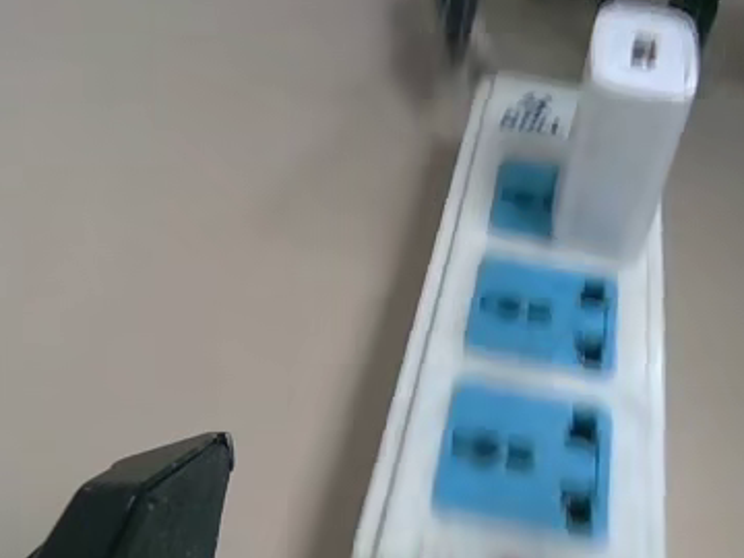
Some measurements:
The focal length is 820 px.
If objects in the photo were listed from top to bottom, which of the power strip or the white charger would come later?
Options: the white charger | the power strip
the power strip
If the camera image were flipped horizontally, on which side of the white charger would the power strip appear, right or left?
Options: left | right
right
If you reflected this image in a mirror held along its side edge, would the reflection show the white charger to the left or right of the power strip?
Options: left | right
left
